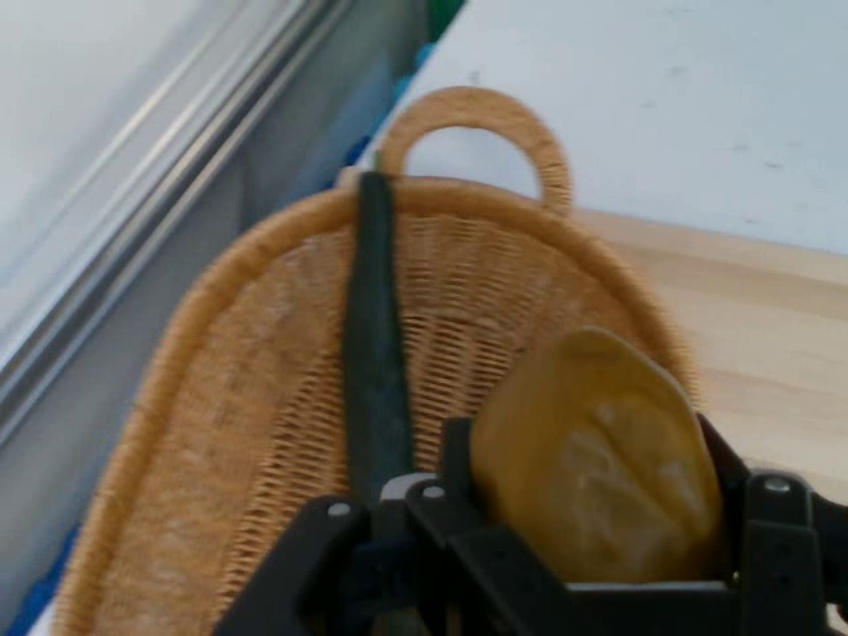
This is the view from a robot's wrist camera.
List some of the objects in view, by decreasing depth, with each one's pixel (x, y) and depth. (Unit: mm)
- wicker basket: [235, 423]; 433 mm
- green cucumber: [378, 423]; 383 mm

